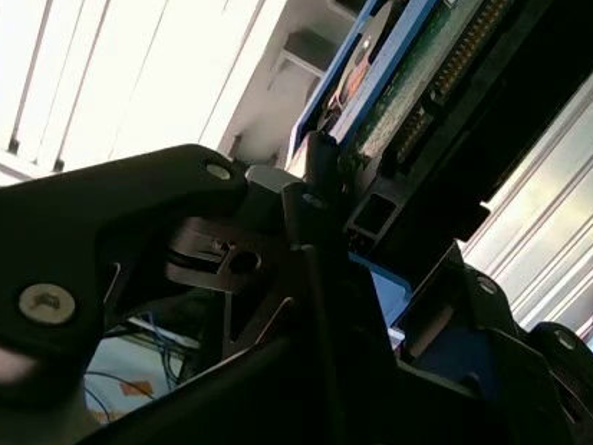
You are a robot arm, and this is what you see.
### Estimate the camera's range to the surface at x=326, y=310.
Close to 8.7 cm.

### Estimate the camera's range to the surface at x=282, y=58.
Close to 40.9 cm.

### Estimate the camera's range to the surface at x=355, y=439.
Close to 6.9 cm.

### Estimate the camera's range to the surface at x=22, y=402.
Close to 7.1 cm.

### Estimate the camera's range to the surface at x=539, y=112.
Close to 11.1 cm.

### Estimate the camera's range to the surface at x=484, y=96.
Close to 11.1 cm.

